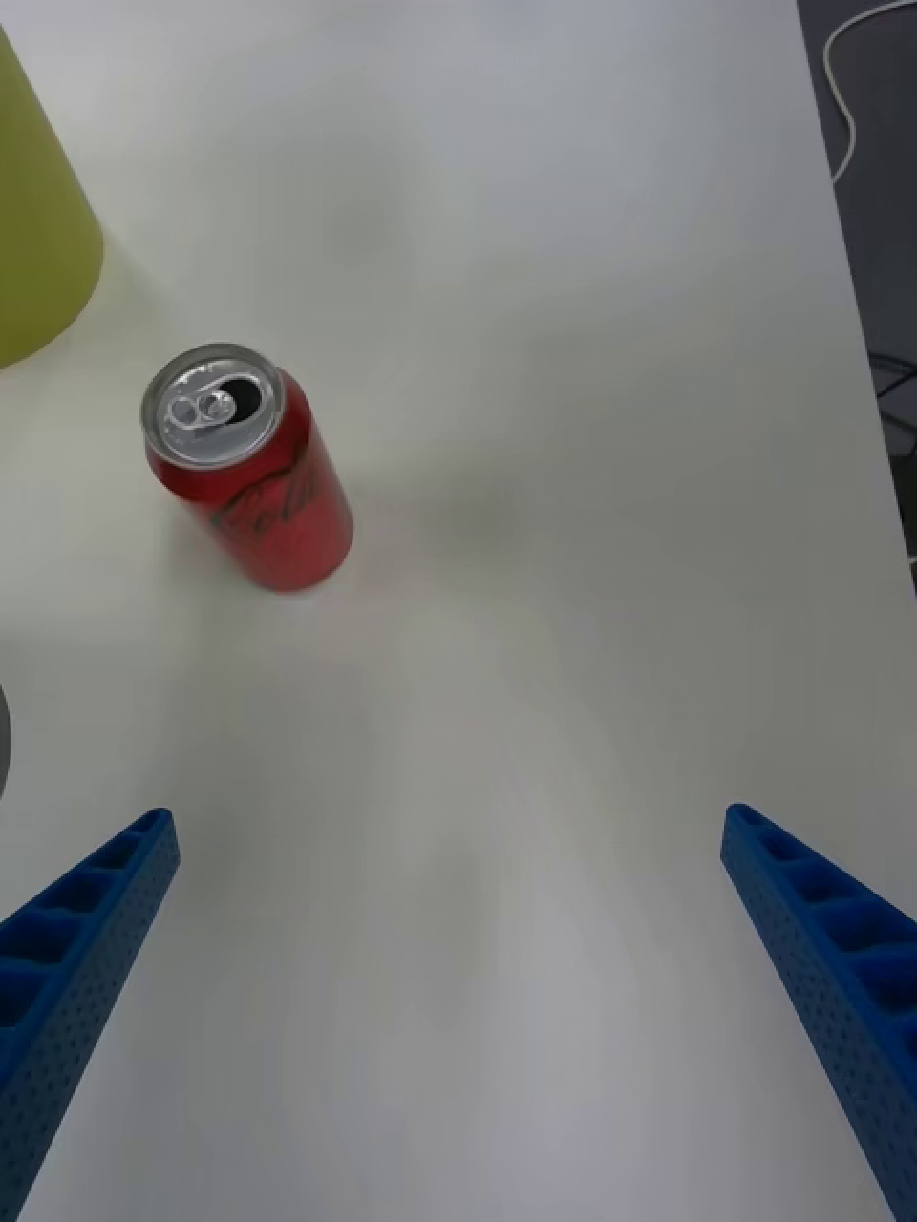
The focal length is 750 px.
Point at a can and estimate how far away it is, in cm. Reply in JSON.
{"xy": [239, 443], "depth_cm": 27.3}
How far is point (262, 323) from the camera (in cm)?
42.8
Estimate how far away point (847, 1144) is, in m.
0.291
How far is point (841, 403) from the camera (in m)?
0.385
